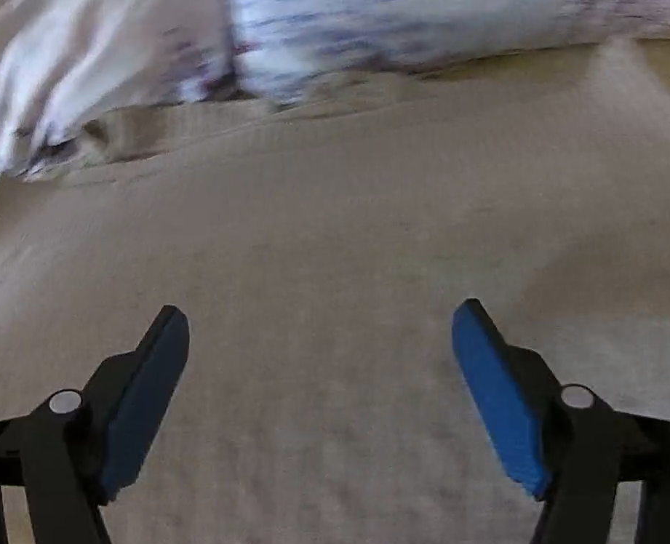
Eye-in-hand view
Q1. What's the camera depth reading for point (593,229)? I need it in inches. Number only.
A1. 5.8

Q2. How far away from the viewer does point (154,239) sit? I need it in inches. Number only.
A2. 8.4

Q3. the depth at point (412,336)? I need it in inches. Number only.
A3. 6.0

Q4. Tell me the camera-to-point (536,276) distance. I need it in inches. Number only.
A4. 5.8

